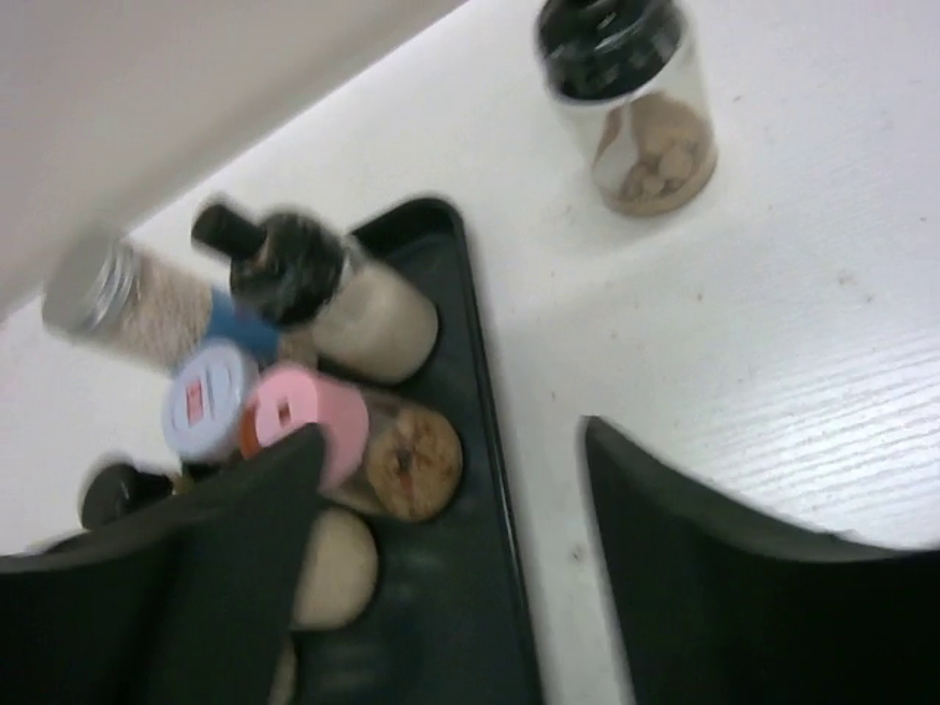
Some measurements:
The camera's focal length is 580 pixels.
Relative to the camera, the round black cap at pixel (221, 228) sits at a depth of 10 in.
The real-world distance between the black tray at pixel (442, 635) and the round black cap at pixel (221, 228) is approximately 9 in.
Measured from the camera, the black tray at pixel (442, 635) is 11 in away.
